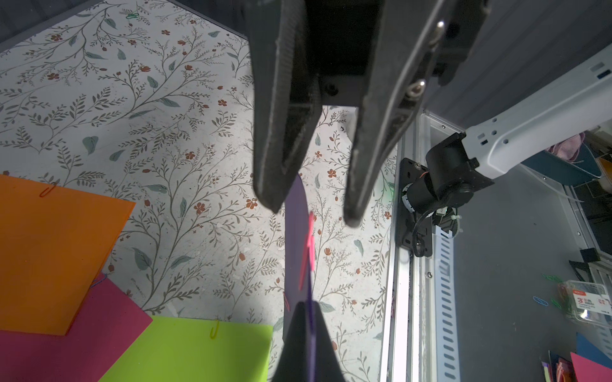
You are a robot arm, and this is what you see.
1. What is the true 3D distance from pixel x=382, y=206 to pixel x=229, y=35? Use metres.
0.513
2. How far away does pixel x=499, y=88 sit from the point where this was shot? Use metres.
0.514
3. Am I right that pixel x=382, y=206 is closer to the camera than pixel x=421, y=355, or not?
No.
